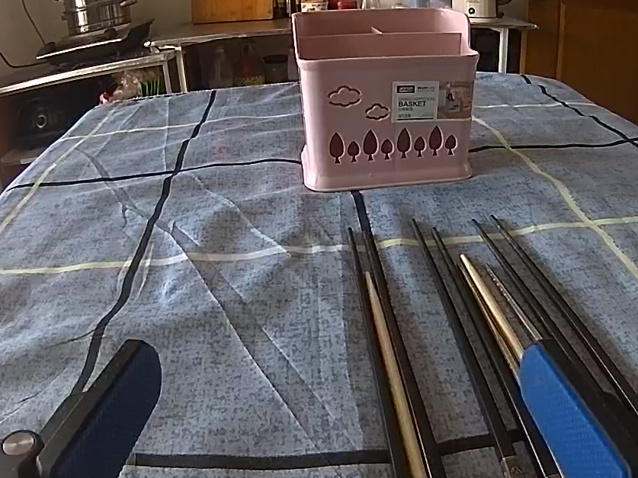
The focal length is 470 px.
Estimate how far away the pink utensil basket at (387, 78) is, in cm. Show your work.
Actual span ≈ 14.0 cm
Edge pixels: (302, 103), (473, 92)
Apparent span = √((473 − 302)² + (103 − 92)²) = 171 px
Distance from the camera = focal length × actual span / apparent span = 470 × 14.0 / 171 = 38.5 cm
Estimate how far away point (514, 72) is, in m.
1.541
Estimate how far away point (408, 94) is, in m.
0.363
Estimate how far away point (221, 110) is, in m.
0.599
